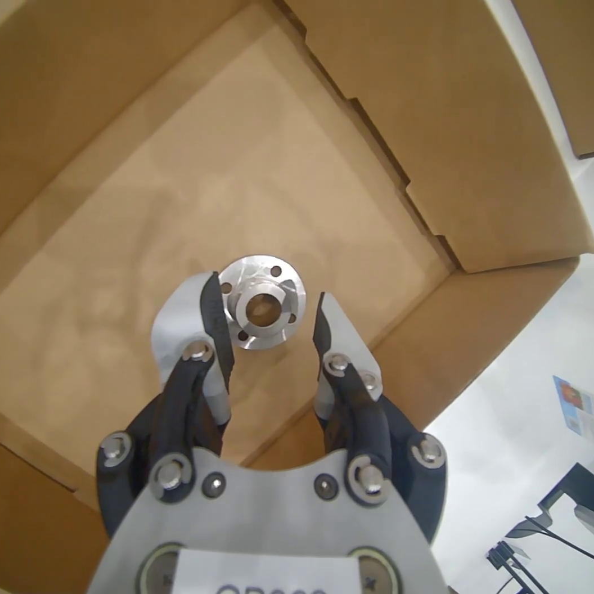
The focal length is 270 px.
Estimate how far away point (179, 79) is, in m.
0.131
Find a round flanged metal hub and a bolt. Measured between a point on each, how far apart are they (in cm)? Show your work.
Round flanged metal hub: pixel (262, 289), depth ≈ 14.4 cm
Bolt: pixel (170, 473), depth ≈ 6.0 cm
Difference in the image plane ≈ 5.0 cm
Depth difference = 14.4 − 6.0 = 8.4 cm
Total distance = √(difference in the image plane² + depth difference²) = √(5.0² + 8.4²) = 9.8 cm
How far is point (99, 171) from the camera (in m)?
0.133
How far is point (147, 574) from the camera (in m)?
0.048
